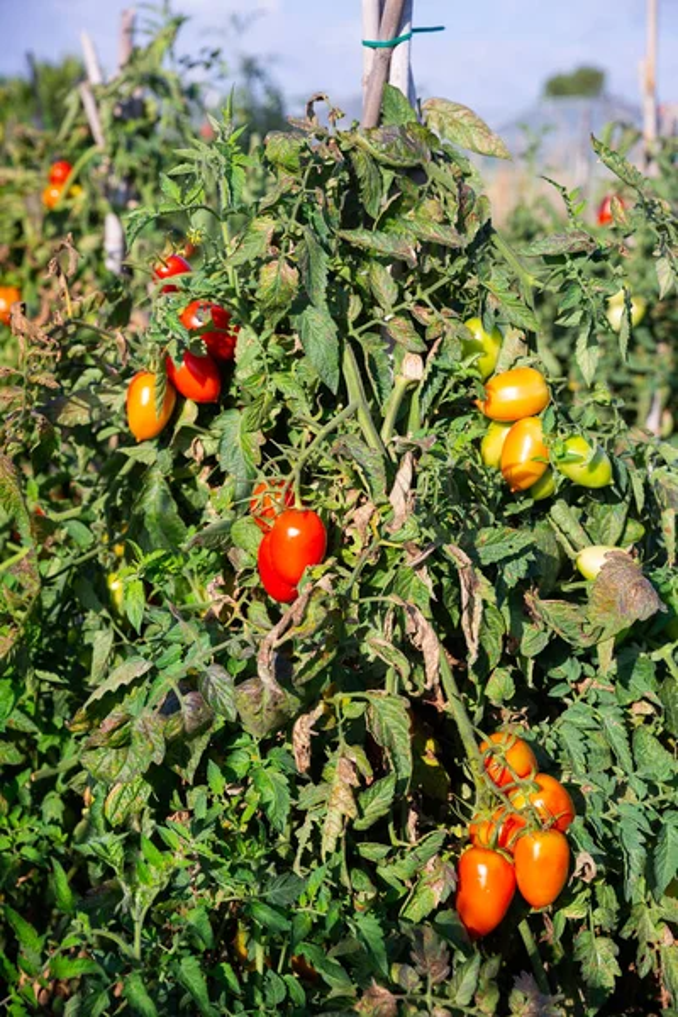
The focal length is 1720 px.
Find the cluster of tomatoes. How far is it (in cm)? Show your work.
Location: (514, 838)
Endpoints: (487, 934), (531, 750)
Size in pixels = √((531 - 487)² + (934 - 750)²) = 189 px
Actual size ≈ 14.8 cm
Depth = focal length × actual size / size in pixels = 1720 × 14.8 / 189 = 134.7 cm
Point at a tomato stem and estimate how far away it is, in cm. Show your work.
Location: (461, 722)
Endpoints: (441, 646), (483, 789)
Size in pixels = √((483 - 441)² + (789 - 646)²) = 149 px
Actual size ≈ 11.9 cm
Depth = focal length × actual size / size in pixels = 1720 × 11.9 / 149 = 137.4 cm
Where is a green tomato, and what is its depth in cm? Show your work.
Location: (482, 346)
Endpoints: (475, 319), (489, 377)
Size in pixels = √((489 - 475)² + (377 - 319)²) = 60 px
Actual size ≈ 5.1 cm
Depth = focal length × actual size / size in pixels = 1720 × 5.1 / 60 = 146.2 cm
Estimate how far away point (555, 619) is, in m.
1.453
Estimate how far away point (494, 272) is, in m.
1.466
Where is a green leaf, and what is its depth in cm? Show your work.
Location: (392, 731)
Endpoints: (378, 694), (405, 785)
Size in pixels = √((405 - 378)² + (785 - 694)²) = 95 px
Actual size ≈ 7.2 cm
Depth = focal length × actual size / size in pixels = 1720 × 7.2 / 95 = 130.4 cm
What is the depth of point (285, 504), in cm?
136.8
